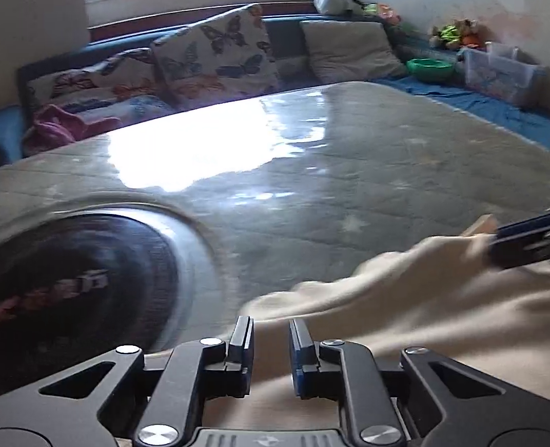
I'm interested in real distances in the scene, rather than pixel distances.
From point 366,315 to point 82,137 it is 137.4 centimetres.
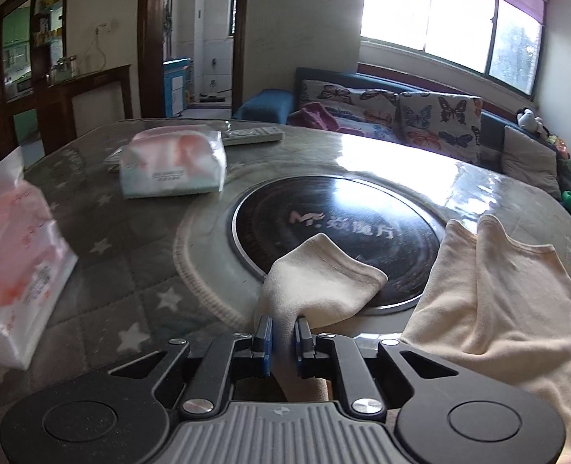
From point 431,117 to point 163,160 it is 180.3 centimetres.
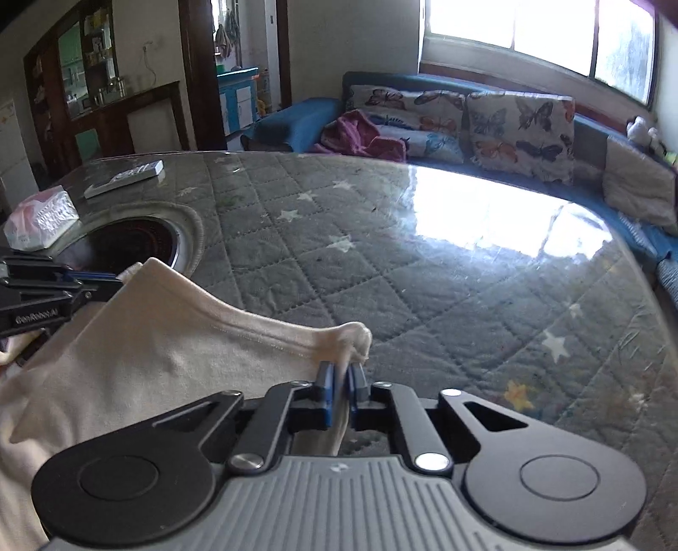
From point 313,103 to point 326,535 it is 167.3 centimetres.
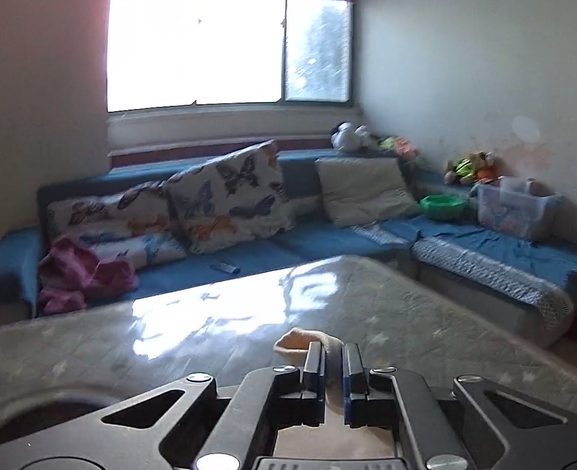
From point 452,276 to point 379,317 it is 125.3 centimetres.
